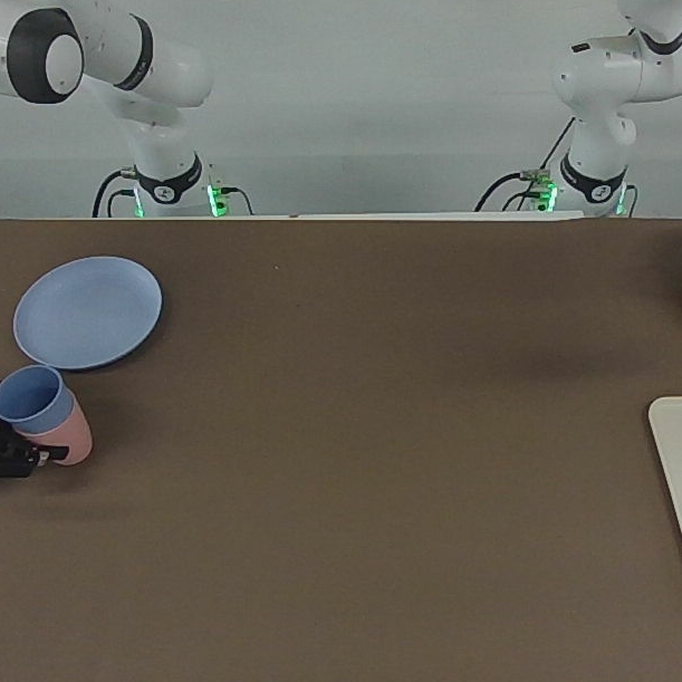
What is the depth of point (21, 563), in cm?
87.7
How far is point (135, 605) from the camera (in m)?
0.847
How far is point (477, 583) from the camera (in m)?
0.872
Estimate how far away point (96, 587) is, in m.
0.859
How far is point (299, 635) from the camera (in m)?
0.829
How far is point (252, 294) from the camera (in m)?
1.139
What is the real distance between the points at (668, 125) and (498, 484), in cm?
134.8
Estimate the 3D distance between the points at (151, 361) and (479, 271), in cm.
55.9
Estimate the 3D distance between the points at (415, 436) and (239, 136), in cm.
117.2
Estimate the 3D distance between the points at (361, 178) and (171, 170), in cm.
79.6
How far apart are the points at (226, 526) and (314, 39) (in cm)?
119.9
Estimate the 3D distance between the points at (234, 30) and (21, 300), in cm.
86.4
